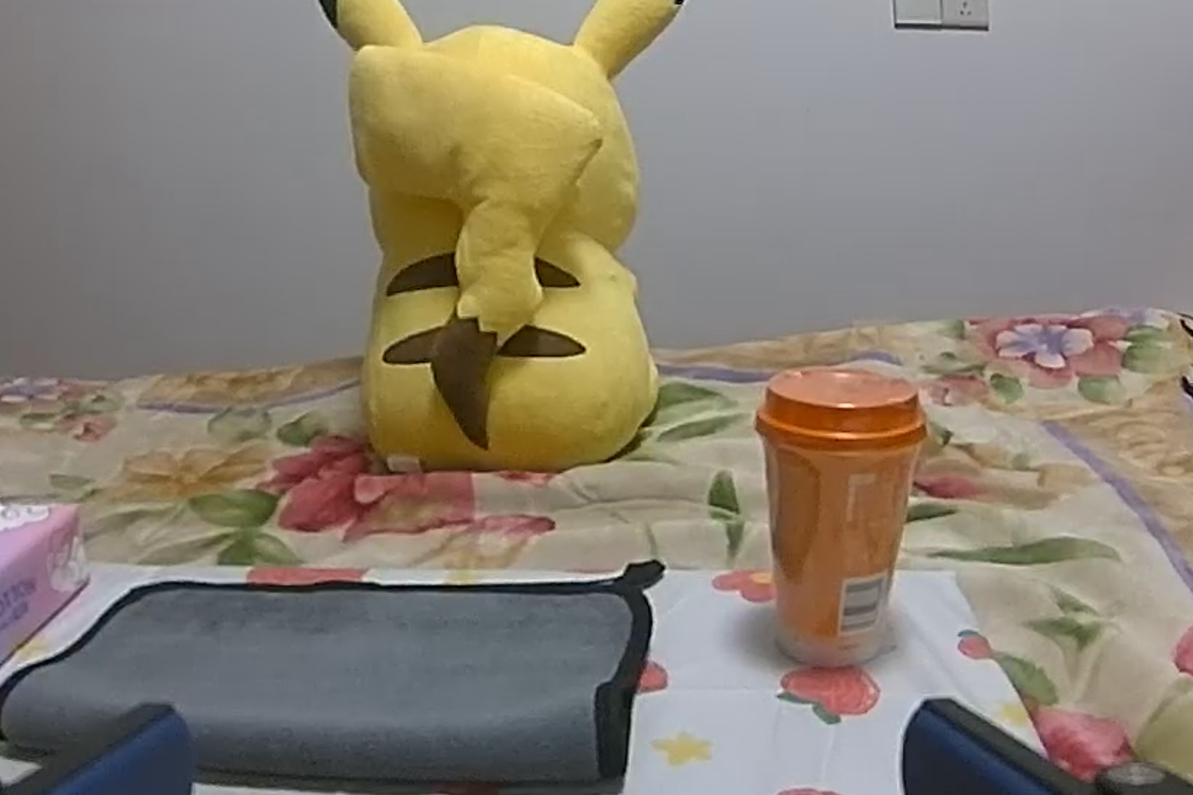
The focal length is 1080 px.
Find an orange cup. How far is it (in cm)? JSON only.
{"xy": [842, 438], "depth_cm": 47.0}
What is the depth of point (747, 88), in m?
1.715
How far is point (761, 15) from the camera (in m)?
1.673
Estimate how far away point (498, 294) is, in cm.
78.2
